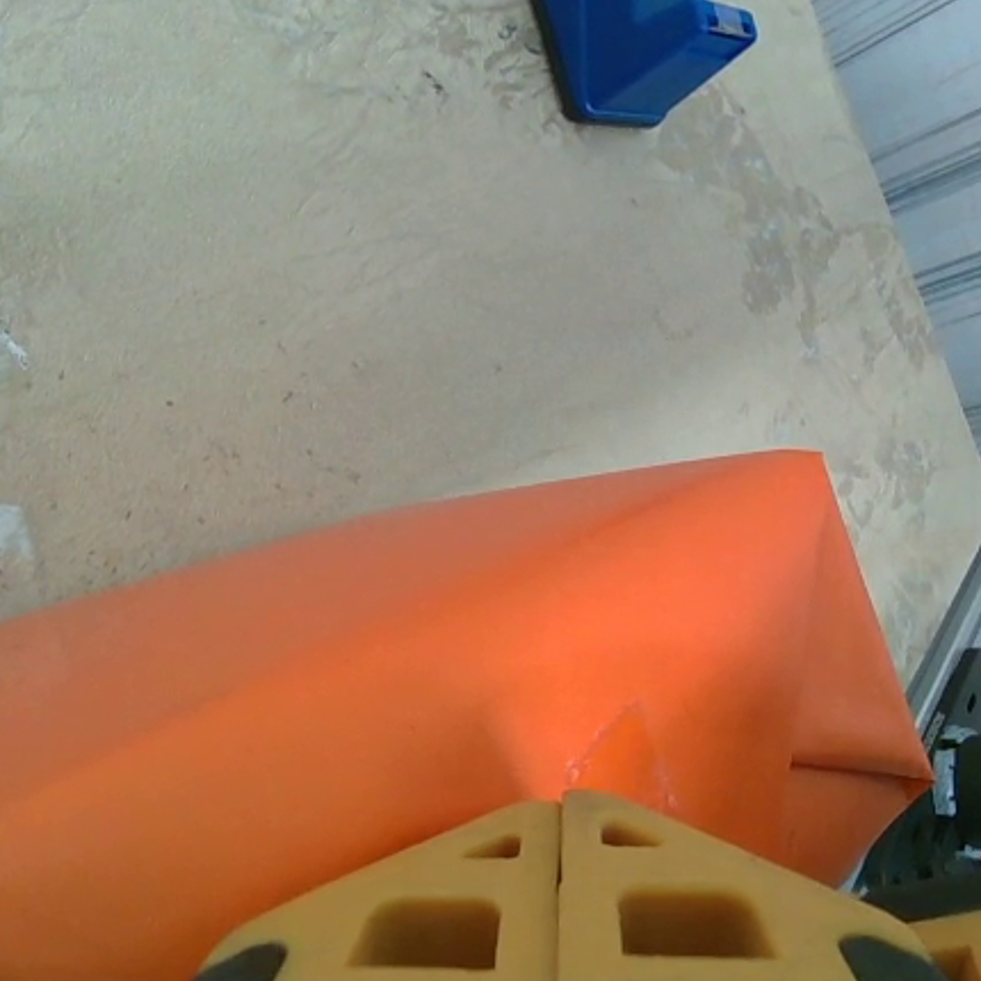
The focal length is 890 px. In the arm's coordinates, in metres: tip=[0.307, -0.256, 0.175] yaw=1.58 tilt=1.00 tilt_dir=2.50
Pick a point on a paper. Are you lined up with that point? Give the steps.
Paper: at (402, 655)
Where the gripper would land, going straight down: (79, 790)
Error right in the picture ~ -0.019 m (as if seen from straight overhead; perspective puts the point's pixel right of the landing spot)
Error up in the picture ~ 0.018 m
Picture right, in the arm's axes = (cos(yaw), sin(yaw)) = (cos(1.58), sin(1.58)) = (-0.009, 1.000)
Picture up, in the arm's axes = (-sin(yaw), cos(yaw)) = (-1.000, -0.009)
Move = error right * picture right + error up * picture up = -0.019 * (-0.009, 1.000) + 0.018 * (-1.000, -0.009) = (-0.018, -0.019) m
Target = tip + move = (0.307, -0.256) + (-0.018, -0.019) = (0.289, -0.275) m
Length of the move = sqrt((-0.018)**2 + (-0.019)**2) = 0.026 m
Lined up (within 0.02 m)? 0.026 >= 0.02, so no
